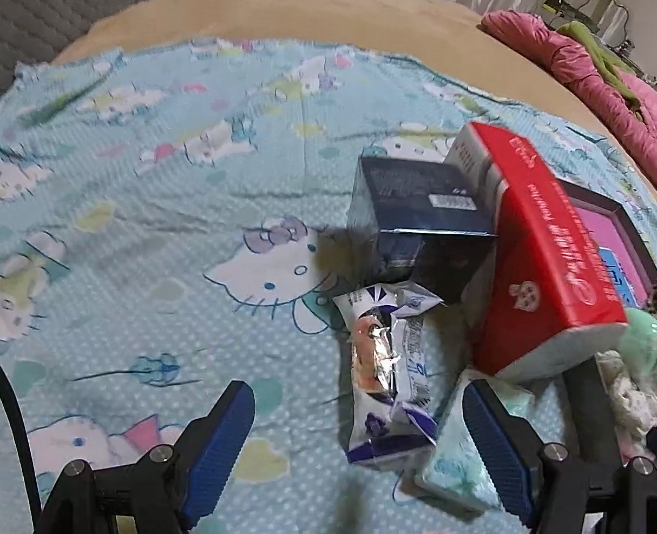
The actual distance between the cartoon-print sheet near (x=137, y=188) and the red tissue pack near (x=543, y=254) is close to 11.3 inches.
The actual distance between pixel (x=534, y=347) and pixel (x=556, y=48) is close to 42.0 inches.
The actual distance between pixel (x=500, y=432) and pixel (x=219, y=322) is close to 6.2 inches.
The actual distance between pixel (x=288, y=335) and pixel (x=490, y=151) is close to 7.1 inches.
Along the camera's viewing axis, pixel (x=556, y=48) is 26.4 inches out.
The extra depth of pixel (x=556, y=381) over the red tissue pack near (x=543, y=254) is 2.0 inches.
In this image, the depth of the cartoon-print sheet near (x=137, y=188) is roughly 9.2 inches.
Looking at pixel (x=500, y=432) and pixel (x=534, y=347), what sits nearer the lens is pixel (x=500, y=432).
